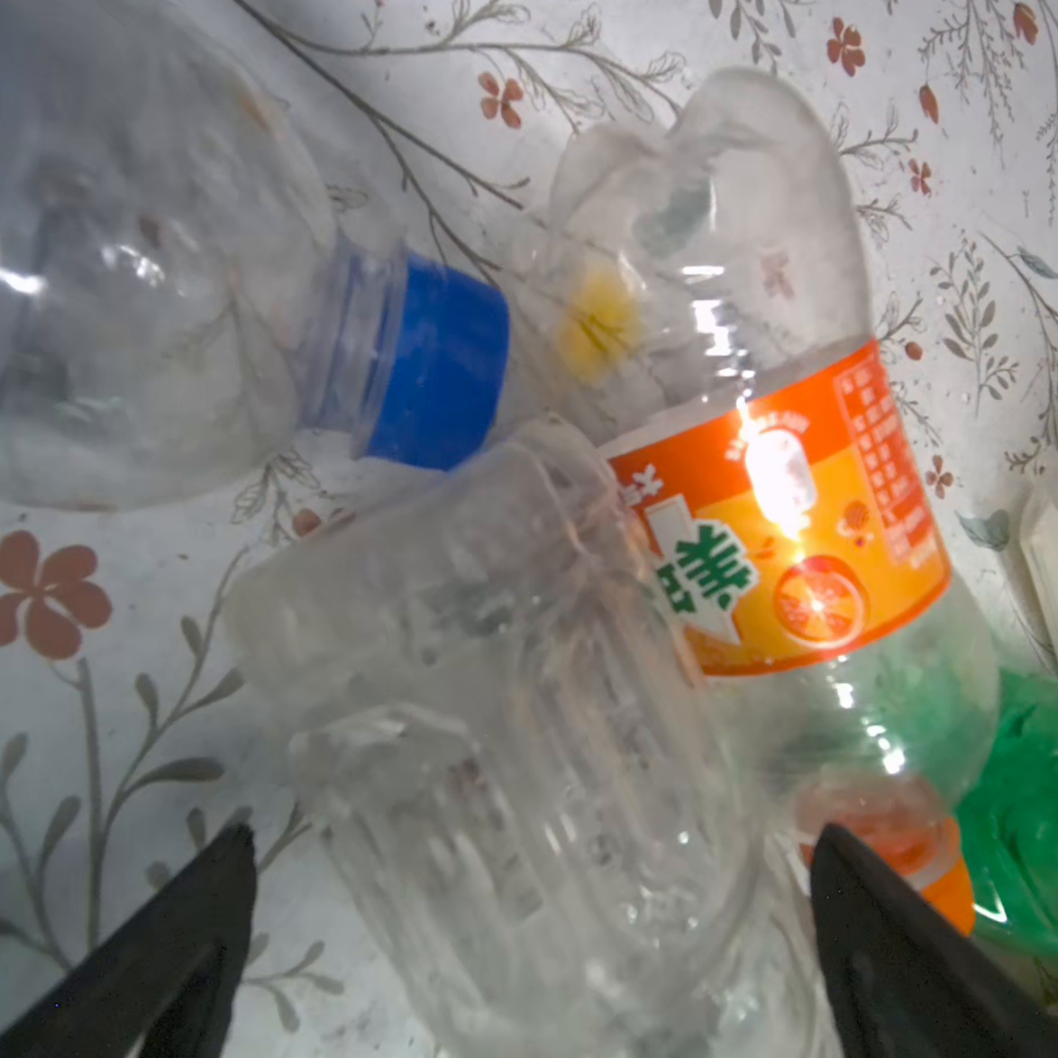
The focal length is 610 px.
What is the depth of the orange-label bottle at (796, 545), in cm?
9.2
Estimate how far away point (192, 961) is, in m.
0.079
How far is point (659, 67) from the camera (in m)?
0.160
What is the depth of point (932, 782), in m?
0.106
